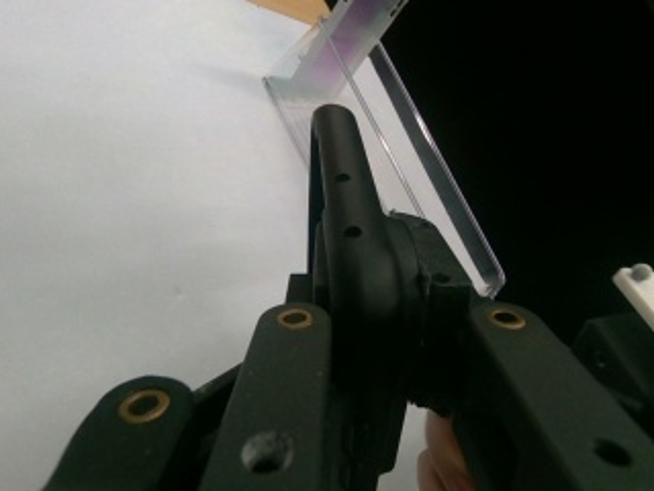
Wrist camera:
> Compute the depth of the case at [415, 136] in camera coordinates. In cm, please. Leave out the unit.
56.3
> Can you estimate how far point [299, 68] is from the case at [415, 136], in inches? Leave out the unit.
9.5
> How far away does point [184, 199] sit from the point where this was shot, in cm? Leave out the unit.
26.7
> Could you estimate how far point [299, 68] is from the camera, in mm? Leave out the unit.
364
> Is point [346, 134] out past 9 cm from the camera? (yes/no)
yes
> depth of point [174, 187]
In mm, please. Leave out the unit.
265
